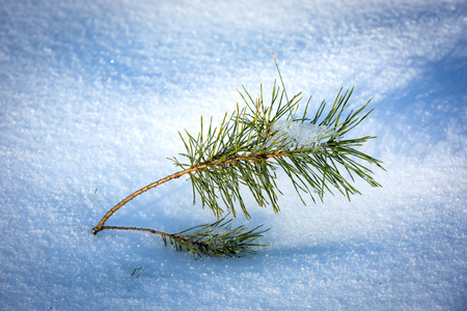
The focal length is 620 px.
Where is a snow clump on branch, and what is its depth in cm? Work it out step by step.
Location: (302, 133)
Edges: (272, 129), (334, 134)
Apparent size = sqrt((334 - 272)**2 + (134 - 129)**2) = 62 px
True size ~ 4.6 cm
Depth = focal length * true size / apparent size = 620 * 4.6 / 62 = 46.0 cm
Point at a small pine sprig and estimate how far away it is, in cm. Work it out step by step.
Location: (261, 162)
Edges: (94, 232), (371, 110)
Apparent size = sqrt((371 - 94)**2 + (232 - 110)**2) = 303 px
True size ~ 22.6 cm
Depth = focal length * true size / apparent size = 620 * 22.6 / 303 = 46.2 cm
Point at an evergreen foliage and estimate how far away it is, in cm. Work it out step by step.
Location: (216, 239)
Edges: (163, 239), (268, 229)
Apparent size = sqrt((268 - 163)**2 + (239 - 229)**2) = 105 px
True size ~ 8.2 cm
Depth = focal length * true size / apparent size = 620 * 8.2 / 105 = 48.4 cm
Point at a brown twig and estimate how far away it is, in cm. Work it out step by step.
Location: (167, 179)
Edges: (92, 229), (283, 152)
Apparent size = sqrt((283 - 92)**2 + (229 - 152)**2) = 206 px
True size ~ 16.4 cm
Depth = focal length * true size / apparent size = 620 * 16.4 / 206 = 49.4 cm
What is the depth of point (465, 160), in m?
0.572
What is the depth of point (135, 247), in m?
0.493
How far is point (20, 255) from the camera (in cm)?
47.7
